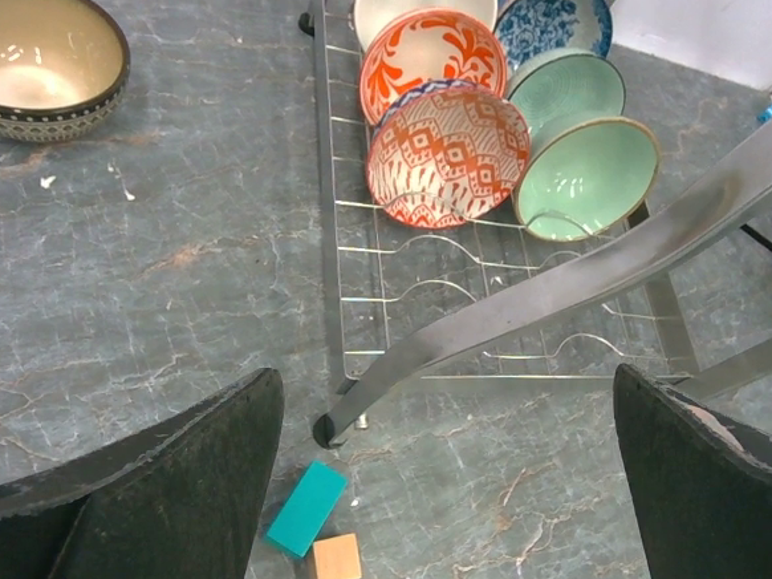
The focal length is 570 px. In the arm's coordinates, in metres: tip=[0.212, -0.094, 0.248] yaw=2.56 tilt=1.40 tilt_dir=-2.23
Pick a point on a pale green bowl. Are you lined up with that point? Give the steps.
Pale green bowl: at (590, 173)
Spot straight below the gripper: (291, 511)
Error right in the picture ≈ 0.193 m
Error up in the picture ≈ 0.265 m
Picture right, in the arm's axes = (cos(yaw), sin(yaw)) = (cos(2.56), sin(2.56)) = (-0.836, 0.549)
Picture up, in the arm's axes = (-sin(yaw), cos(yaw)) = (-0.549, -0.836)
Move = error right * picture right + error up * picture up = 0.193 * (-0.836, 0.549) + 0.265 * (-0.549, -0.836) = (-0.307, -0.116) m
New position = tip + move = (0.212, -0.094) + (-0.307, -0.116) = (-0.095, -0.210) m
Length of the move = sqrt((-0.307)^2 + (-0.116)^2) = 0.328 m
Lined up (within 0.02 m)? 0.328 >= 0.02, so no
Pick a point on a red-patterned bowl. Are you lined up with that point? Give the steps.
Red-patterned bowl: at (450, 146)
Spot straight below the gripper: (291, 511)
Error right in the picture ≈ 0.075 m
Error up in the picture ≈ 0.260 m
Picture right, in the arm's axes = (cos(yaw), sin(yaw)) = (cos(2.56), sin(2.56)) = (-0.836, 0.549)
Picture up, in the arm's axes = (-sin(yaw), cos(yaw)) = (-0.549, -0.836)
Move = error right * picture right + error up * picture up = 0.075 * (-0.836, 0.549) + 0.260 * (-0.549, -0.836) = (-0.205, -0.176) m
New position = tip + move = (0.212, -0.094) + (-0.205, -0.176) = (0.007, -0.270) m
Length of the move = sqrt((-0.205)^2 + (-0.176)^2) = 0.270 m
Lined up (within 0.02 m)? 0.270 >= 0.02, so no
